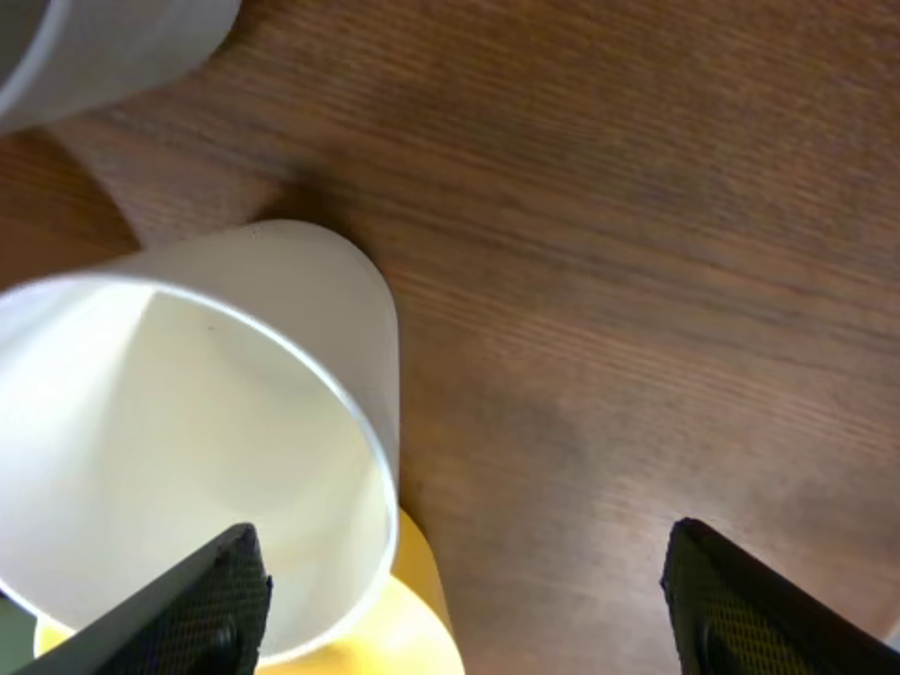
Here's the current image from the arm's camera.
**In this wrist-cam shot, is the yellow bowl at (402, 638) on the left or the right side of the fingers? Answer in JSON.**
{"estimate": "left"}

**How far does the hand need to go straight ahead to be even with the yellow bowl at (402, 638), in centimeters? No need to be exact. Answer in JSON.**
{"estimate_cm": 7}

